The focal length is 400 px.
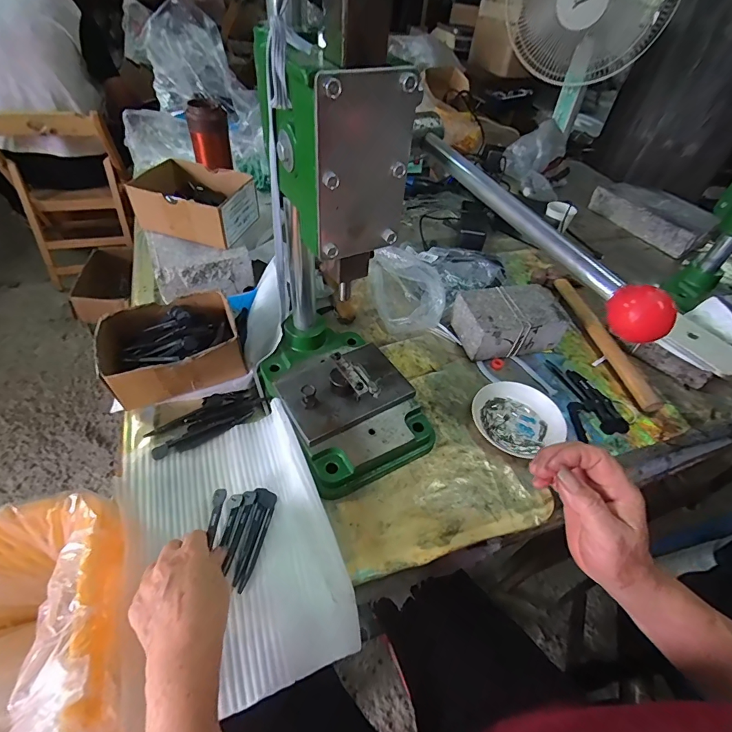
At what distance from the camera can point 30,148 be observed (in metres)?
1.25

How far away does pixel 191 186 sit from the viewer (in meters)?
0.68

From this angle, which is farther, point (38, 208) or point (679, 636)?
point (38, 208)

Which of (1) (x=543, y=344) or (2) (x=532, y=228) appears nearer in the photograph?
(2) (x=532, y=228)

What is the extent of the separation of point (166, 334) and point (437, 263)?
18.28 inches

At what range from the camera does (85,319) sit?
119.0 centimetres

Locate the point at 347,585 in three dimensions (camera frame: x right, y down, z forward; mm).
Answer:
(-17, 203, 372)

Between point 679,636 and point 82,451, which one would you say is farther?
point 82,451

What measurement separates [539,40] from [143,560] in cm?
157.8

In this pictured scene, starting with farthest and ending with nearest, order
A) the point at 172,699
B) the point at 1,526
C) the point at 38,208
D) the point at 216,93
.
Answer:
1. the point at 38,208
2. the point at 216,93
3. the point at 1,526
4. the point at 172,699

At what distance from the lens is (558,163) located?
1066 millimetres

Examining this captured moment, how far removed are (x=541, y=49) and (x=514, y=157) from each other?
0.44 m

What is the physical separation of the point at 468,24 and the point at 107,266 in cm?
172.8

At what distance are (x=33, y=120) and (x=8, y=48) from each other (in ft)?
0.66

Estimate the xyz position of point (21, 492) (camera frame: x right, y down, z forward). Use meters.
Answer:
(-0.811, 0.299, 0.952)

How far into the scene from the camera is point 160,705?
0.857 ft

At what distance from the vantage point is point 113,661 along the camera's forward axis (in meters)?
0.34

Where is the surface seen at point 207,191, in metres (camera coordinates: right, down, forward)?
(-0.265, -0.292, 0.676)

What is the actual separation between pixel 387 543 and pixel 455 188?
844mm

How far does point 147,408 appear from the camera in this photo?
525 millimetres

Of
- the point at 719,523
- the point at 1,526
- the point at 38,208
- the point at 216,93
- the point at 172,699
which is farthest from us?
the point at 38,208

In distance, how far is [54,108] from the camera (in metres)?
1.19

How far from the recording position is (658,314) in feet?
0.78
